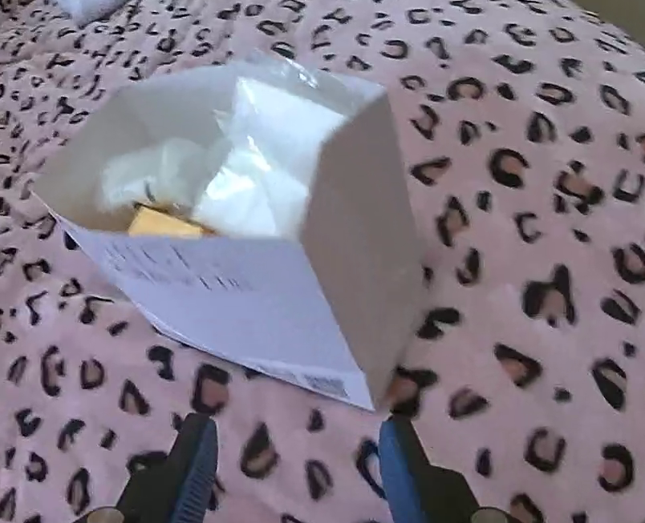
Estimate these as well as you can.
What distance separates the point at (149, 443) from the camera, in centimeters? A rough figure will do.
Maybe 35 centimeters.

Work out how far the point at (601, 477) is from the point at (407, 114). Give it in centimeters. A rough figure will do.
The distance is about 34 centimeters.

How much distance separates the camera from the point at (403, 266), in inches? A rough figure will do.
About 12 inches from the camera.

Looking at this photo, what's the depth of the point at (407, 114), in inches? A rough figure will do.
The depth is 17 inches.

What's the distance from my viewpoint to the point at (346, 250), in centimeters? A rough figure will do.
Looks like 22 centimeters.

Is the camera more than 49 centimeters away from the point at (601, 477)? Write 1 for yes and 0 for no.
0

